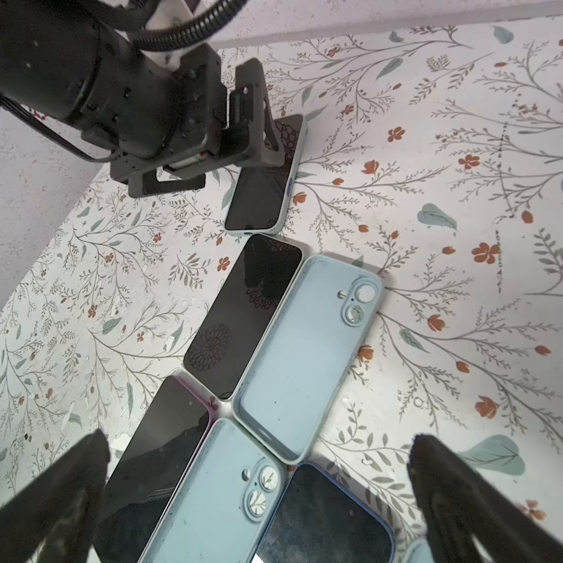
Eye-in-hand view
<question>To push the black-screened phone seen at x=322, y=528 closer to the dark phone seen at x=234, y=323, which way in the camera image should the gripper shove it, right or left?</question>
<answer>left</answer>
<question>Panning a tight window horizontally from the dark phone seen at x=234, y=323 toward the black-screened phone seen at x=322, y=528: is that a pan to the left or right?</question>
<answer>right</answer>
